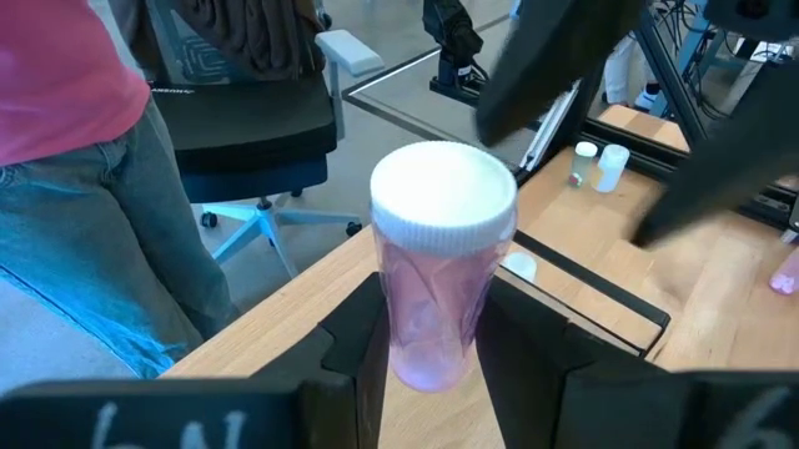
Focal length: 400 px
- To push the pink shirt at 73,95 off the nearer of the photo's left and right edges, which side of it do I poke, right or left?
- right
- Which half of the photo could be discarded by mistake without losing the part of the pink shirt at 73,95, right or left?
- right
